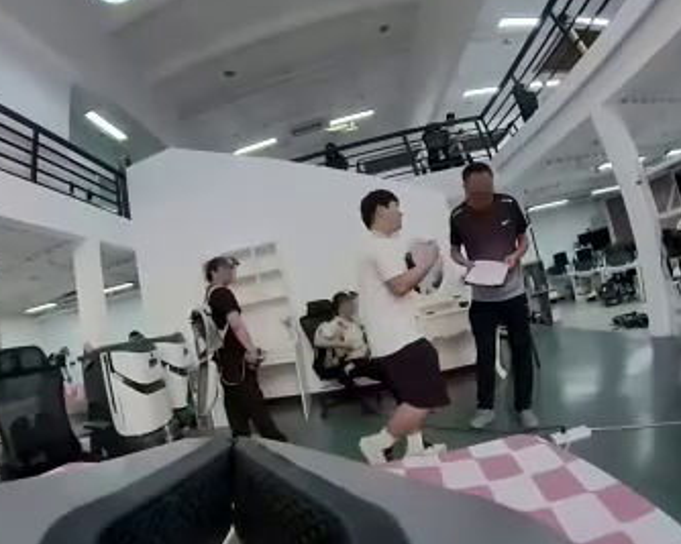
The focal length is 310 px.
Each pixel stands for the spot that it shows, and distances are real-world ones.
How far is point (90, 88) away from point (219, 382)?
4.472 meters

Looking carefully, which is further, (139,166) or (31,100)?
(139,166)

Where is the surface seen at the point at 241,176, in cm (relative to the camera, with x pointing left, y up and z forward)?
(111.9, 116.0, 349.7)

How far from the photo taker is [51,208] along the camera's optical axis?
7.326 feet

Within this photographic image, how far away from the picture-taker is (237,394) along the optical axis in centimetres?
217.1

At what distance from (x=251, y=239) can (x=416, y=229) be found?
183.3 cm

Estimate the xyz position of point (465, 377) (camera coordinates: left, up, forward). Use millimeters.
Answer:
(-1323, -1049, 3201)

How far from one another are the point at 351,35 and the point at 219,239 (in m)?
4.499

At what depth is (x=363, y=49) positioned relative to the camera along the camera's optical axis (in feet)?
17.622

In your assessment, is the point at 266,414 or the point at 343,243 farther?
the point at 343,243

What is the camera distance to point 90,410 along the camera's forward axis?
195.5 cm

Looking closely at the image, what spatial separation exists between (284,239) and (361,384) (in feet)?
5.653

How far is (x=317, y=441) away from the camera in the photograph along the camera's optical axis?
7.334 ft

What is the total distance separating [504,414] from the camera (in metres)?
2.190

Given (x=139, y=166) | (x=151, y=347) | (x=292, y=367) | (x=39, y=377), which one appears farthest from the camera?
(x=139, y=166)

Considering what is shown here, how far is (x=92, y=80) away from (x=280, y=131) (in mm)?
4233

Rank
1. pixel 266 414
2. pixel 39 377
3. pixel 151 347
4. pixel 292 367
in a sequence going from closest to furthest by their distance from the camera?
pixel 39 377
pixel 266 414
pixel 151 347
pixel 292 367

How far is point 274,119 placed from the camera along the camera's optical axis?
6.391 metres

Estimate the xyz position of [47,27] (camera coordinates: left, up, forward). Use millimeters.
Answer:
(3345, 3332, 2217)

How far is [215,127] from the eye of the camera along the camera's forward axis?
19.740 ft

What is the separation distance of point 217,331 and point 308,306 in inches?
48.13

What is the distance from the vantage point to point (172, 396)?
269.8 centimetres
